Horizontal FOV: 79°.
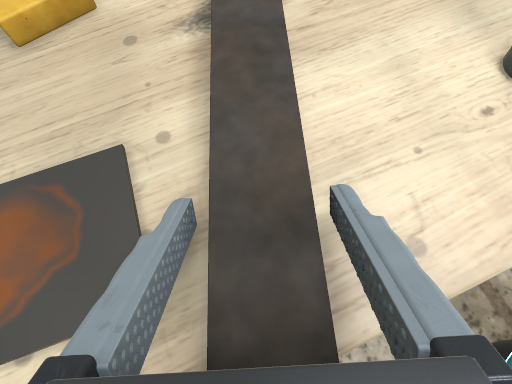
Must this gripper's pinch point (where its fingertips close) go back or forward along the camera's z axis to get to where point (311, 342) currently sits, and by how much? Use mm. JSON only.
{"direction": "back", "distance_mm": 48}

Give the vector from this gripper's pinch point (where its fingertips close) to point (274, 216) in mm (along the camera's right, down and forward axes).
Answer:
(6, 4, -23)

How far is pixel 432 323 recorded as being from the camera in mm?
75

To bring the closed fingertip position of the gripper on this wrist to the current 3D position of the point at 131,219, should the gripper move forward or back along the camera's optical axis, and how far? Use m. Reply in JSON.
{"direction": "forward", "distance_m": 0.032}

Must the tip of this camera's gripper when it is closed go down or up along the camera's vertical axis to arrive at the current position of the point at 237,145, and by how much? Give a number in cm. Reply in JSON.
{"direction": "up", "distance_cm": 3.2}

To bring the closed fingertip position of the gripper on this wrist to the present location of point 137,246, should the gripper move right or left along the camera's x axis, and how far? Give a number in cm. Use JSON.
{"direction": "left", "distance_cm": 5.0}

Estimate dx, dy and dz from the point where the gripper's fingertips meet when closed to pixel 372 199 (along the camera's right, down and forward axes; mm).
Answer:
(71, -3, 30)

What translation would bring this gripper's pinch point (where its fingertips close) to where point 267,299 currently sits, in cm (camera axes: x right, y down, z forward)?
(0.2, 3.7, -4.0)

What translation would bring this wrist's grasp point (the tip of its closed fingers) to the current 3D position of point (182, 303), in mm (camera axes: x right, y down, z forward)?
(-45, 56, 11)

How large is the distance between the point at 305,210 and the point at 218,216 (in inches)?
1.60

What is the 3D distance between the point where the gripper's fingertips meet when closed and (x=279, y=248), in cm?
3.6

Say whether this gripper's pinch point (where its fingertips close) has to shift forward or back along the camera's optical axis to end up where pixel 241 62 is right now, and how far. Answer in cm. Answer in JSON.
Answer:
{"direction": "forward", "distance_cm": 2.5}

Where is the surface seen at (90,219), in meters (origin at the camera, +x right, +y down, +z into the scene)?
(-0.107, 0.018, 0.203)

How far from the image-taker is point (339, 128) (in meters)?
0.23

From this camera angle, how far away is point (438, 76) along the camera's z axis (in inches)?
9.44

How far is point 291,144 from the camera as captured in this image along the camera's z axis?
0.16m

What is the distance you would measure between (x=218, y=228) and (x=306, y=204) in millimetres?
42

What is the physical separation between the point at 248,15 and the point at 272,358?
0.21 m

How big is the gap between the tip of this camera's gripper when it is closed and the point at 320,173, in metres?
0.06

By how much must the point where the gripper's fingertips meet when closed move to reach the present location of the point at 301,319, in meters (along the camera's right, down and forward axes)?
(0.015, 0.043, -0.044)
